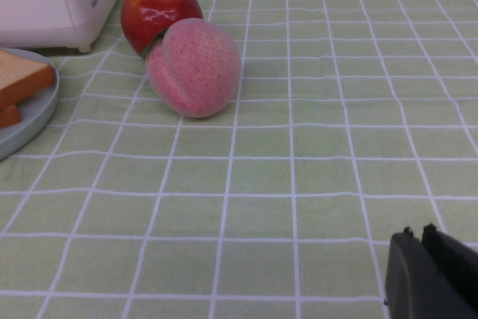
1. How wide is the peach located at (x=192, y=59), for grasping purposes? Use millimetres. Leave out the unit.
72
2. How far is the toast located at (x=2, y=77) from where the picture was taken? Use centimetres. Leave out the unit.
35.3
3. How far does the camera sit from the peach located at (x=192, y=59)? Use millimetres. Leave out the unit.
317
